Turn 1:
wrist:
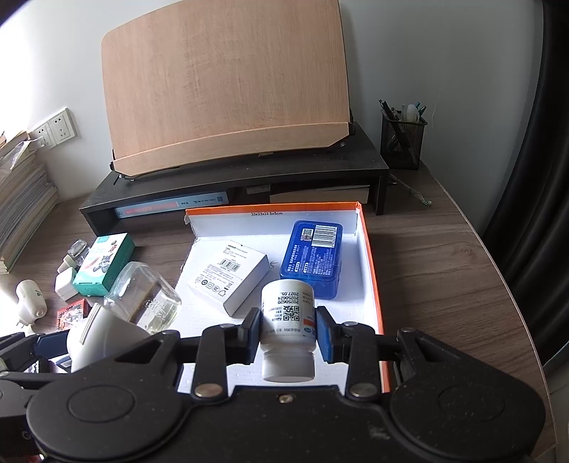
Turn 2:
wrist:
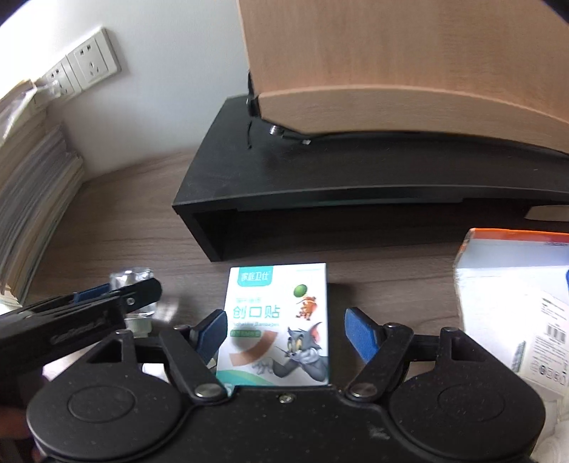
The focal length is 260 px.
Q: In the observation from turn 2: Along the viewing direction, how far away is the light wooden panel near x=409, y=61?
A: 5.9 in
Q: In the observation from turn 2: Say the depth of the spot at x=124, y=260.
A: 10.4 in
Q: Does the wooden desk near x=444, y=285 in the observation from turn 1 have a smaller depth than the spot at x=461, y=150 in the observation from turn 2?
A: nope
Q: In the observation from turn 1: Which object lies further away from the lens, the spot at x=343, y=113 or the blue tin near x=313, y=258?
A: the spot at x=343, y=113
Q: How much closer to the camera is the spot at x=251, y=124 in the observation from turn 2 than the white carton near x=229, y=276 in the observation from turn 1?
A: 2.0 in
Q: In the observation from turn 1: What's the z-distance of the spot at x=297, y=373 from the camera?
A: 4.6 in
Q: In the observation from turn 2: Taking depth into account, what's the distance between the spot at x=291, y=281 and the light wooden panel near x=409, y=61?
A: 7.6 in
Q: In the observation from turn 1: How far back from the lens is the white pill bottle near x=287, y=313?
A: 5.1 in
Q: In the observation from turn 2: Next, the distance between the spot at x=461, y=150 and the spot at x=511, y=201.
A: 5.0 in
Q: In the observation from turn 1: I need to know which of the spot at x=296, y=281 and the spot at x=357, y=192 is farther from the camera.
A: the spot at x=357, y=192
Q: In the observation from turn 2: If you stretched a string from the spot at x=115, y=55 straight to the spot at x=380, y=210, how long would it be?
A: 16.3 in
